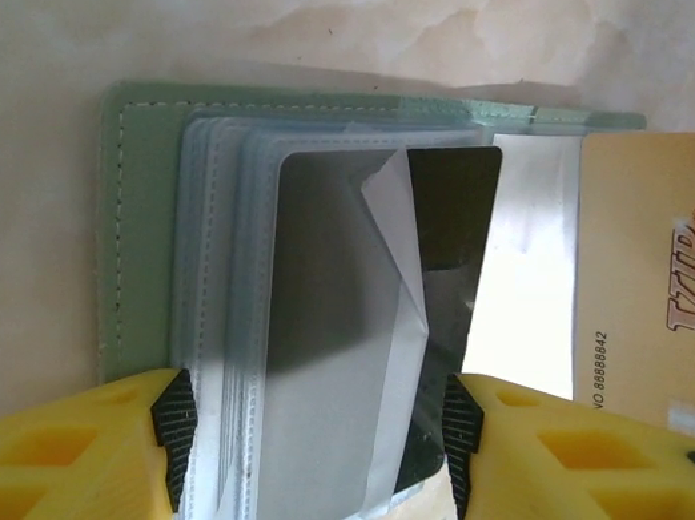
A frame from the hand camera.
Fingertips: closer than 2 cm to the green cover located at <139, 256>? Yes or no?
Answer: no
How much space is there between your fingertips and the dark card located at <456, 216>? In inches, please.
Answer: I'd put it at 1.7 in.
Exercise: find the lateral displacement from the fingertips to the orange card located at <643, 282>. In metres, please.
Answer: Estimate: 0.086 m to the right.
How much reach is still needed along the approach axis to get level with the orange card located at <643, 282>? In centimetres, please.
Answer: It's 4.6 cm.
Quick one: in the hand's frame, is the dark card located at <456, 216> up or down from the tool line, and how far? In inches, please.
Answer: It's 0.9 in up.
